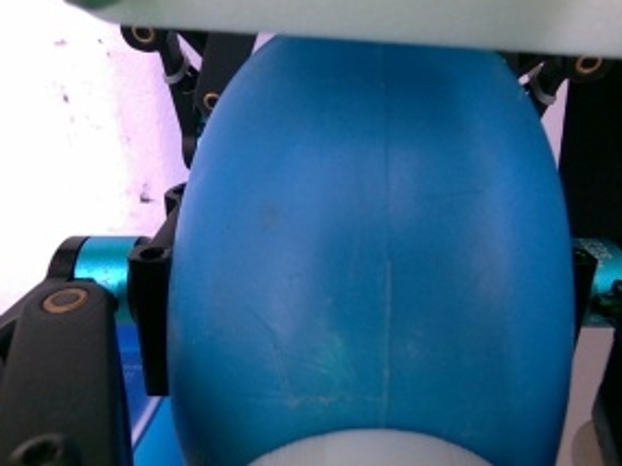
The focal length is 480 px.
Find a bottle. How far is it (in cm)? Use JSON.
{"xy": [371, 259], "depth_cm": 6.5}
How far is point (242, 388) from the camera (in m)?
0.07
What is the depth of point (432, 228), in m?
0.07
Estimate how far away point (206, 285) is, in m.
0.07
